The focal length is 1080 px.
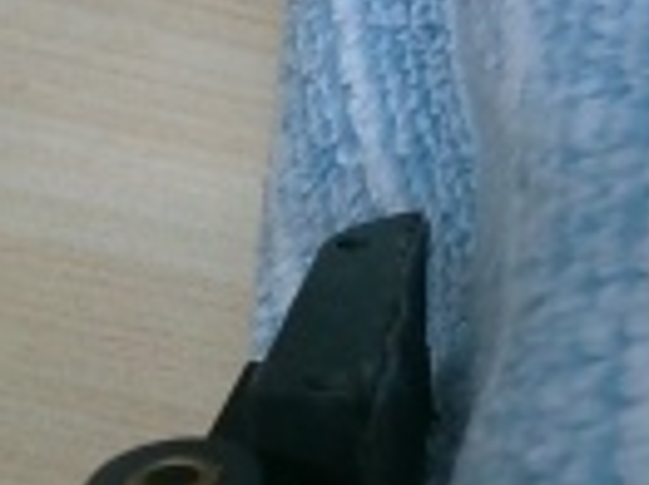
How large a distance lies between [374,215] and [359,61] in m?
0.018

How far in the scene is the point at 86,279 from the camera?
0.147 meters

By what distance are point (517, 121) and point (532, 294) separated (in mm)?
18

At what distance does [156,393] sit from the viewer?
0.137 metres

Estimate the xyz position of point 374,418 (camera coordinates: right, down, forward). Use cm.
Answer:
(0.4, 1.2, 7.2)

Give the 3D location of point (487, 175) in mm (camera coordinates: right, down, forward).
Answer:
(14, -5, 88)

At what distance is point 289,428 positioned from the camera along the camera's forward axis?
0.236 feet

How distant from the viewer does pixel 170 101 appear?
0.521 feet

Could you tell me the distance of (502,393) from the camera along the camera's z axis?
0.215 feet

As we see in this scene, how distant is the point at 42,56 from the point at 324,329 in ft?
0.337

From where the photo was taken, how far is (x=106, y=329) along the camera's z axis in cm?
14.3

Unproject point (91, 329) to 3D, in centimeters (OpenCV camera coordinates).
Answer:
(-2.8, 1.1, 14.3)

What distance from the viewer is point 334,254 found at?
90mm

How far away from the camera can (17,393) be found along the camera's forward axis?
14.1 centimetres

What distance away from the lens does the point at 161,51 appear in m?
0.164

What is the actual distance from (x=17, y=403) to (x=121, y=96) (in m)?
0.046

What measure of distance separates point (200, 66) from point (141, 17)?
0.046 ft

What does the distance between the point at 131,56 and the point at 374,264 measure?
88 millimetres
